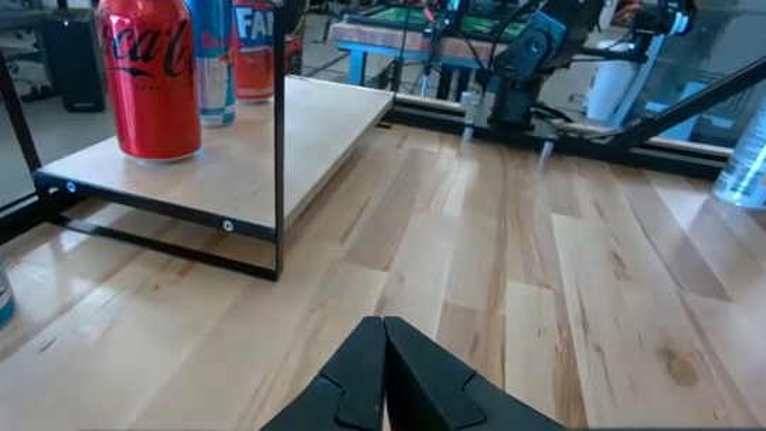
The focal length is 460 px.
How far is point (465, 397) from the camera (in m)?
0.07
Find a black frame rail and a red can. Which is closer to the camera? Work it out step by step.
Black frame rail: at (51, 186), depth: about 34.4 cm
Red can: at (146, 26), depth: about 30.9 cm
Compare the depths: 30.9 < 34.4
Closer: red can
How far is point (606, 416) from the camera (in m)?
0.25
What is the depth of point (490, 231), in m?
0.42
